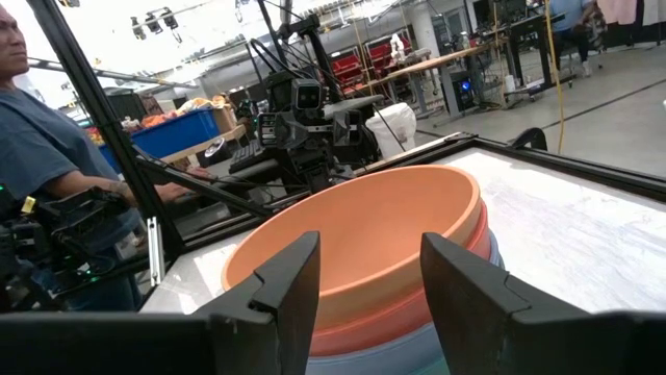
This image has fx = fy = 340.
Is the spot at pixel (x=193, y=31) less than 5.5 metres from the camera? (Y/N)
Y
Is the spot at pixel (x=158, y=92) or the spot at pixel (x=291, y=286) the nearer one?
Of the spot at pixel (x=158, y=92) and the spot at pixel (x=291, y=286), the lower depth value goes to the spot at pixel (x=291, y=286).
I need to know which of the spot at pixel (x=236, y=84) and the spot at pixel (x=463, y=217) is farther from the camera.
Measured from the camera, the farther of the spot at pixel (x=236, y=84) and the spot at pixel (x=463, y=217) is the spot at pixel (x=236, y=84).
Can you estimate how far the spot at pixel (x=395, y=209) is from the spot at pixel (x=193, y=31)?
The distance of the spot at pixel (x=193, y=31) from the spot at pixel (x=395, y=209) is about 4.85 metres.
